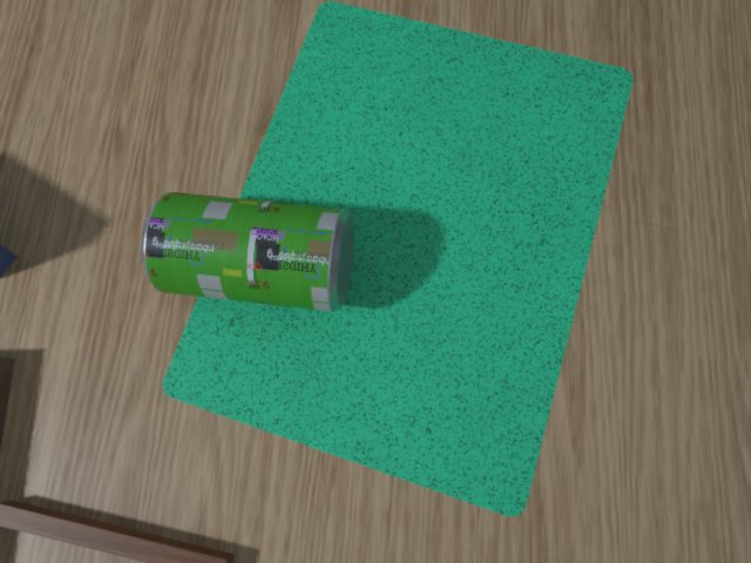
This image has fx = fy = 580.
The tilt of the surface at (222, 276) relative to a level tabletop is 47°.
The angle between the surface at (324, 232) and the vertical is 79°.
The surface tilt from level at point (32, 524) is 0°.
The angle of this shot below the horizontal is 74°.
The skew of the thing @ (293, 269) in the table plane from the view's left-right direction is 7°.
